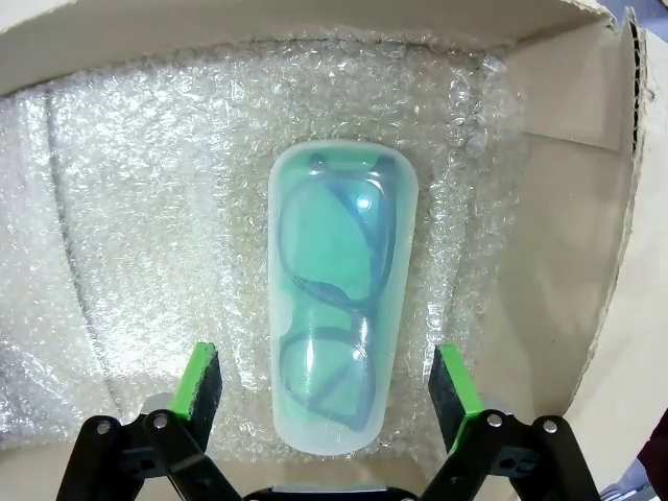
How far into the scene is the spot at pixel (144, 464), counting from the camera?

Its depth is about 8.4 cm.

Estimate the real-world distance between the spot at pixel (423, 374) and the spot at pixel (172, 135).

17.8 cm

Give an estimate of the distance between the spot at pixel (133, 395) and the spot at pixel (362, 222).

Straight line: 18.3 cm.

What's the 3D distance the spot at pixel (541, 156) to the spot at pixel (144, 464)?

Straight line: 16.3 cm.

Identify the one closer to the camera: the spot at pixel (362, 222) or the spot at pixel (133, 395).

The spot at pixel (362, 222), it seems.

